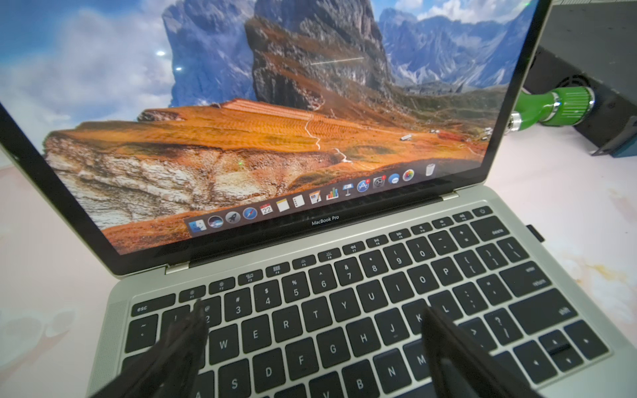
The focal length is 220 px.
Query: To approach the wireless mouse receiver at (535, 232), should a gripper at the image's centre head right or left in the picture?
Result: Right
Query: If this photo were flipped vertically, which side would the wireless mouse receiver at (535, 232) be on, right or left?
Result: Right
